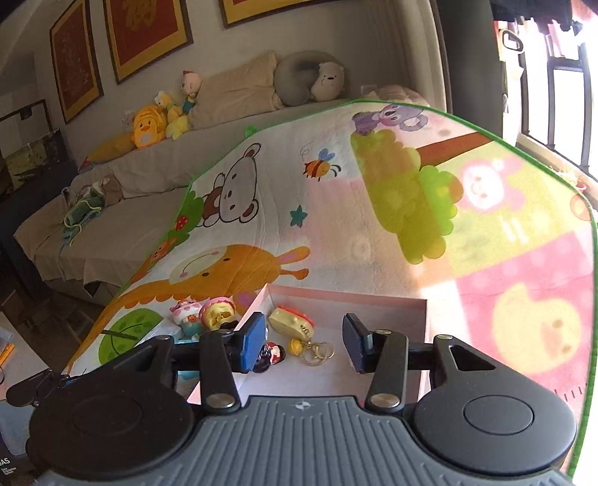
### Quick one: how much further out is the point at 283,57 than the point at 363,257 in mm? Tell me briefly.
It's 650 mm deeper.

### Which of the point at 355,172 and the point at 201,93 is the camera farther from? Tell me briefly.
The point at 201,93, it's more distant.

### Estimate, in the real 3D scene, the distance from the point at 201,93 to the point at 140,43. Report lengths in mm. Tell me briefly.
About 695 mm apart.

